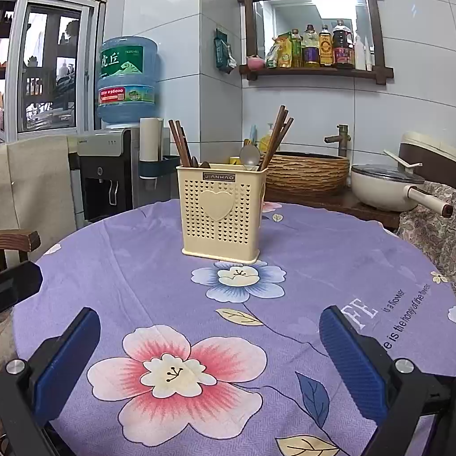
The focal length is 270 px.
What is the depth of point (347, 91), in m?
1.054
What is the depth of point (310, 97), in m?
1.158
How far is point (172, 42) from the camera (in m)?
1.012
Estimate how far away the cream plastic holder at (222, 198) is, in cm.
45.2
